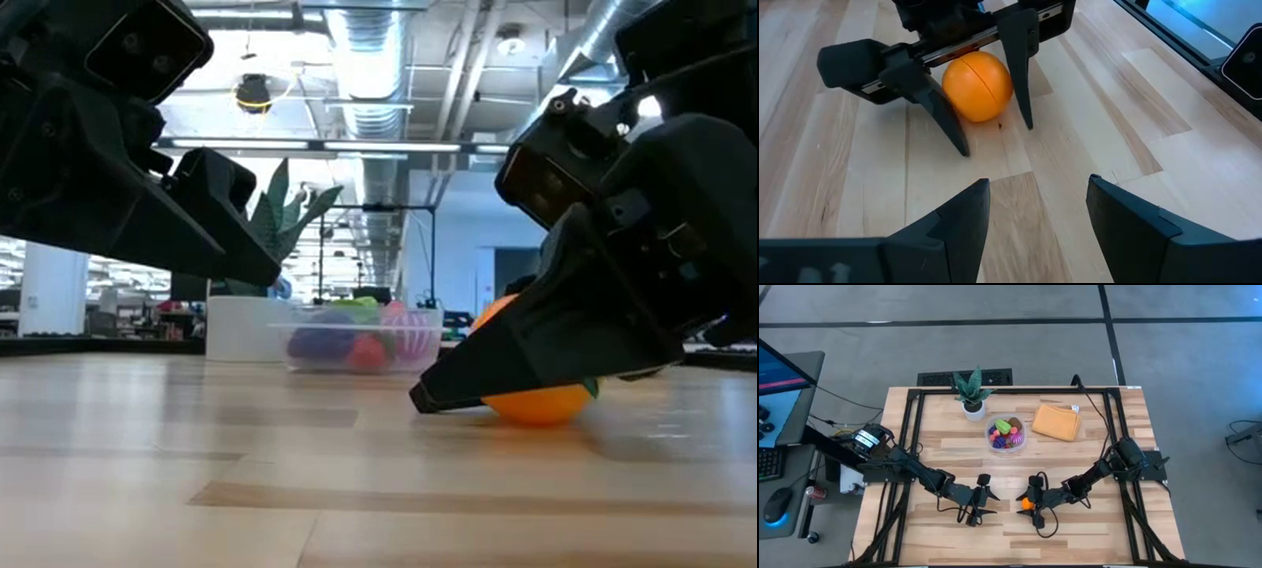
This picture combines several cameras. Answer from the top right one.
<question>Edge to edge, how wide is the orange fruit at pixel (977,85)? Tell me briefly.</question>
<answer>Roughly 48mm.</answer>
<question>What's the depth to the orange fruit at pixel (977,85)? Tell me briefly.</question>
<answer>Maybe 179mm.</answer>
